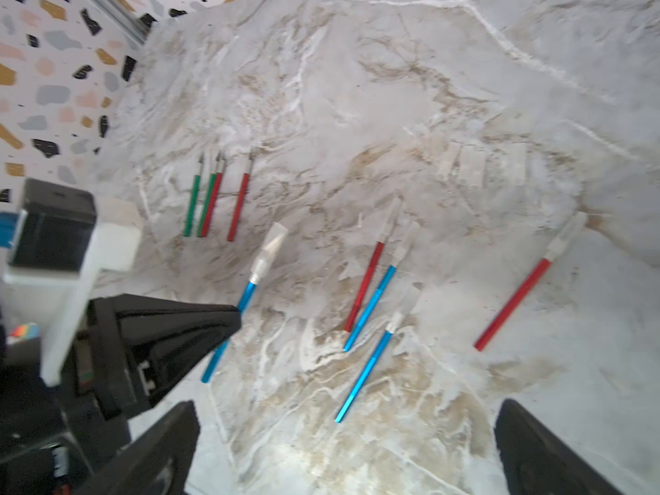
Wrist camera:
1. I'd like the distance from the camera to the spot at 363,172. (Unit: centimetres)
The camera is 36.7 centimetres from the spot at 363,172.
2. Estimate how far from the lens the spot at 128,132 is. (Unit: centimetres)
About 63.0 centimetres from the camera.
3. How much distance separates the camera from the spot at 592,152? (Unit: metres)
0.265 metres, roughly.
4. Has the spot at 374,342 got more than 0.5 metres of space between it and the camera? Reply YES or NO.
NO
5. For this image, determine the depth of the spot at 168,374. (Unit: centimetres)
The camera is 22.3 centimetres from the spot at 168,374.
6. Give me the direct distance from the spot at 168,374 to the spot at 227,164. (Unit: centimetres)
I get 32.6 centimetres.
